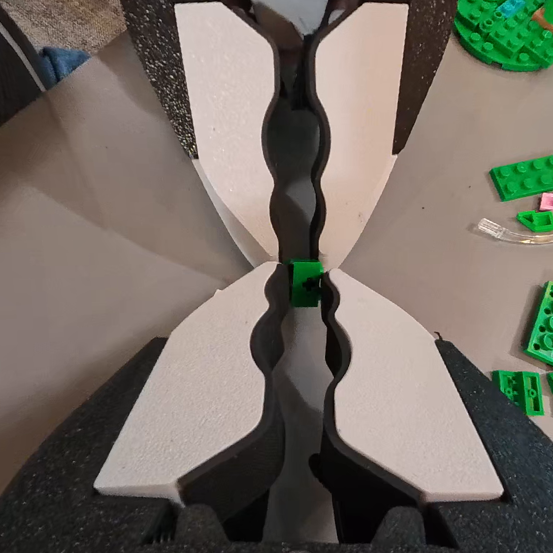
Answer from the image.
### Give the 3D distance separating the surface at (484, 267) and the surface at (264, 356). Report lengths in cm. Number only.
11.6

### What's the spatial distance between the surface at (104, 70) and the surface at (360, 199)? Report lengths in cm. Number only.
14.9

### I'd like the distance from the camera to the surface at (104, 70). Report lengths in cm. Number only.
20.5

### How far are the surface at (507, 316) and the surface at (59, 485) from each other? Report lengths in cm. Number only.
15.9

